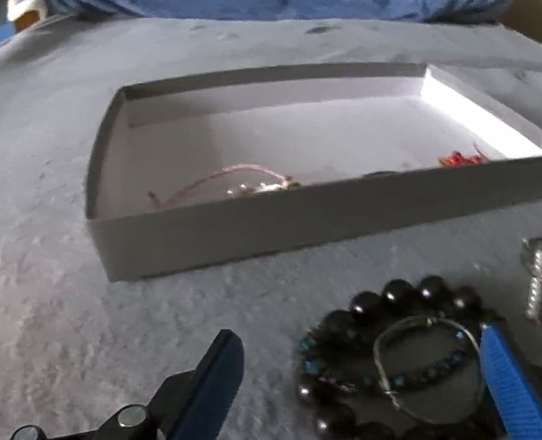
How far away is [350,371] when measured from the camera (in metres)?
0.14

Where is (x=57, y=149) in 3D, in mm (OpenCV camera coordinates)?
(-183, -58, 305)

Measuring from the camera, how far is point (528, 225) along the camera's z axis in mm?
208

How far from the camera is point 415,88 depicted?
1.208 feet

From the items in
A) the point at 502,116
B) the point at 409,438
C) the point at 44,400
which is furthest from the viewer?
the point at 502,116

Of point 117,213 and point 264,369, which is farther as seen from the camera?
point 117,213

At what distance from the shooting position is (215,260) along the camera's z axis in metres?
0.19

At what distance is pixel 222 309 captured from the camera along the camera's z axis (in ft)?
0.56

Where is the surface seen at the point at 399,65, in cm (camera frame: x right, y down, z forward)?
(11.7, -15.0, 35.4)

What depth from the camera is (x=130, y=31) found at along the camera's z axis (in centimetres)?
73.1

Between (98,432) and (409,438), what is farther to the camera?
(409,438)

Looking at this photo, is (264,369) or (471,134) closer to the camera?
(264,369)

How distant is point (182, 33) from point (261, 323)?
2.113 ft

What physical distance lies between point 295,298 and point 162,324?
0.194 feet

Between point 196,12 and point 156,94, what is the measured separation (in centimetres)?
71.5

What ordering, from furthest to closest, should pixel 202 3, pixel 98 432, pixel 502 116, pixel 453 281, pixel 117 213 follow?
pixel 202 3 > pixel 502 116 > pixel 117 213 > pixel 453 281 > pixel 98 432

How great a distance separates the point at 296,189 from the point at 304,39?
51.0cm

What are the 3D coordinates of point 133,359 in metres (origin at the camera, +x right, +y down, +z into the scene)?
(-0.057, 0.054, 0.150)

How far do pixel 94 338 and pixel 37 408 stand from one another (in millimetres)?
41

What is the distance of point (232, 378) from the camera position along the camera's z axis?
0.344ft

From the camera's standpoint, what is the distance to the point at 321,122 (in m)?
0.32

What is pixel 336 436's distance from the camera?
4.56 inches
